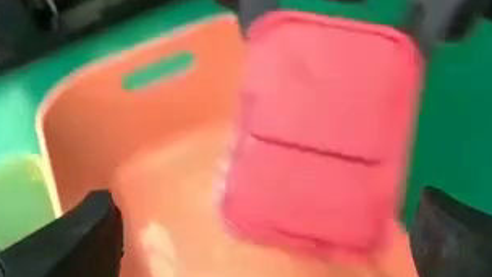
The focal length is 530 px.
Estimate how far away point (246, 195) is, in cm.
13.4
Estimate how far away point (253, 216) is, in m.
0.133
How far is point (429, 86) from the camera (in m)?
0.356
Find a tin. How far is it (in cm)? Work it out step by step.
Position in the image: (324, 133)
Edges: (304, 254), (340, 19)
Span in pixels = √((340 - 304)² + (254 - 19)²) = 238 px
Physical span ≈ 6.2 cm
Distance from the camera = focal length × physical span / span in pixels = 530 × 6.2 / 238 = 13.8 cm
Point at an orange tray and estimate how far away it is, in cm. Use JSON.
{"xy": [118, 141], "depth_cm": 33.0}
